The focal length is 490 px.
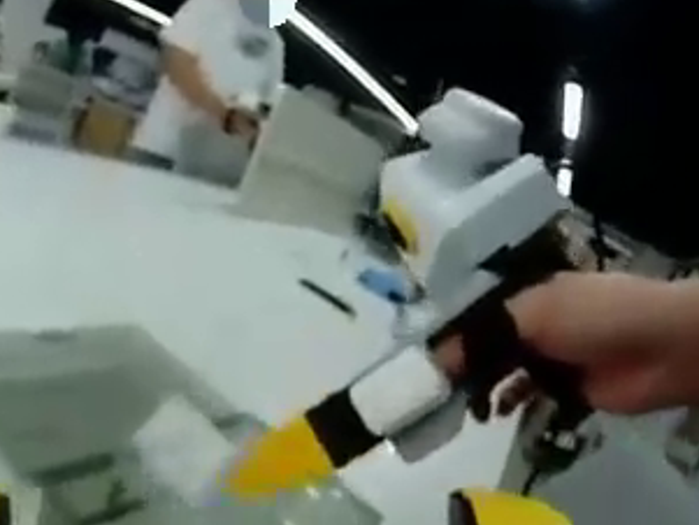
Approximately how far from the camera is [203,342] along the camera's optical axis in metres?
0.479

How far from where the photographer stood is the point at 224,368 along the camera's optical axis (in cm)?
45.2

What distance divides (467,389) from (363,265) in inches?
47.47

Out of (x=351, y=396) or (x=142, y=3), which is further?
(x=142, y=3)

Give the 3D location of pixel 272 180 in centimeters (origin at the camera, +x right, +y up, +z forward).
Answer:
(-20.2, 22.3, 131.4)

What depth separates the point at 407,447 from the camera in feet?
0.590

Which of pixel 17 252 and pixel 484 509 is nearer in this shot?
pixel 484 509

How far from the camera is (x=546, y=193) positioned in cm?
19.6

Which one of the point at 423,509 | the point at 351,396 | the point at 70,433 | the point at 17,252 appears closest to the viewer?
the point at 351,396

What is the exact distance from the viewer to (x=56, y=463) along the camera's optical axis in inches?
7.44

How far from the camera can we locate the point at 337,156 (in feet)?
5.048

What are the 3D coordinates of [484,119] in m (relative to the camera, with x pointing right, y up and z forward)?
(0.059, 0.060, 0.200)

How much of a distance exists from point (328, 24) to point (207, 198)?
432.9 centimetres

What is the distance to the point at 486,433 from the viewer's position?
0.638 meters

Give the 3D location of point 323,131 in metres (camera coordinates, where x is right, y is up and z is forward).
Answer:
(-0.064, 0.383, 1.419)

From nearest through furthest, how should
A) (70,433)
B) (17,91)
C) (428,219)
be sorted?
(428,219), (70,433), (17,91)

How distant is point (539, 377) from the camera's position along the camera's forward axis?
8.27 inches

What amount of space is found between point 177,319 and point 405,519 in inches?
12.12

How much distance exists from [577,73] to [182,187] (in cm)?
382.5

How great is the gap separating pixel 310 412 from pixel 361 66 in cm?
538.2

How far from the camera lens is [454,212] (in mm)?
192

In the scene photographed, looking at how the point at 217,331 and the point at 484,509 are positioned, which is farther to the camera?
the point at 217,331

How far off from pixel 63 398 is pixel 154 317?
0.756ft
